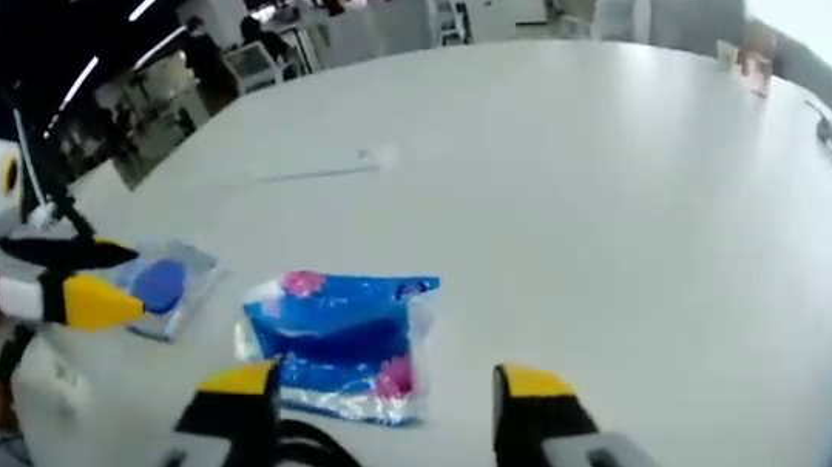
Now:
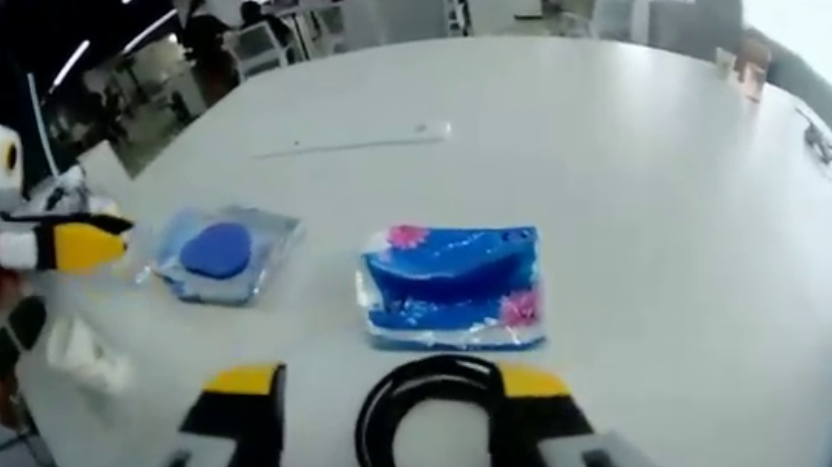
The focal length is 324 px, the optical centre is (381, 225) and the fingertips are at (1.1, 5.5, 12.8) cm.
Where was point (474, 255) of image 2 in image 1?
[356, 312]
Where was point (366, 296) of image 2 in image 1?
[244, 348]
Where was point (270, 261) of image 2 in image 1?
[188, 300]
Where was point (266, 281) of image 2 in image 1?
[182, 320]
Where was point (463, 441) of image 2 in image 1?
out of view
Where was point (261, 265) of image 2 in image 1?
[178, 305]
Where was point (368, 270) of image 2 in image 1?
[249, 321]
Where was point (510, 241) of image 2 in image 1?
[400, 296]
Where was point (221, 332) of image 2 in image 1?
[149, 363]
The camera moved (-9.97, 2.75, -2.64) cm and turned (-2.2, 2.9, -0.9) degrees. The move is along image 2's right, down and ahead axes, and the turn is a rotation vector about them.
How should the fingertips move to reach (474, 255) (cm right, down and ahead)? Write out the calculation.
In image 1: (356, 312)
Lens distortion: small
Corrected for the turn = (356, 312) rotated by (2.2, -2.9, 0.9) degrees = (338, 299)
Disparity in x = 338 − 474 = -136 px
Pixels from centre = 338 − 381 = -43 px
Depth = (focal length × move right − pixels from centre × move ahead) ÷ disparity = (324 × (-9.97) − (-43) × (-2.64)) ÷ (-136) = (-3230.28 − 113.52) ÷ (-136) = -3343.8 ÷ (-136) = 24.6 cm
Right of the camera ≈ 7.3 cm
Down from the camera ≈ 2.3 cm
From the fingertips = (right, down, depth) − fingertips = (7.3, 2.3, 24.6) − (1.1, 5.5, 12.8) = (6.2, -3.2, 11.8) cm
Between the fingers? no
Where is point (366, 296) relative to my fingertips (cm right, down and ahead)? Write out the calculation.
In image 1: (244, 348)
Lens distortion: too large to triangulate
Estimated depth ≈ 23.3 cm
Right of the camera = (x − centre x) × depth ÷ focal length = (366 − 381) × 23.3 ÷ 324 = -1.1 cm
Down from the camera = (y − centre y) × depth ÷ focal length = (296 − 225) × 23.3 ÷ 324 = 5.1 cm
From the fingertips = (right, down, depth) − fingertips = (-1.1, 5.1, 23.3) − (1.1, 5.5, 12.8) = (-2.2, -0.4, 10.5) cm
Between the fingers? no
